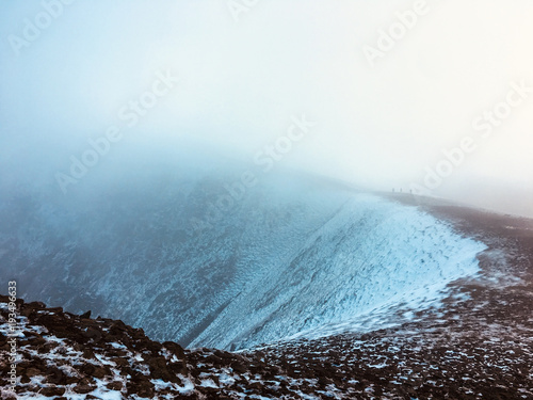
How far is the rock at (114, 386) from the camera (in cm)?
573.4
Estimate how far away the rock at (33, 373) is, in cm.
539.5
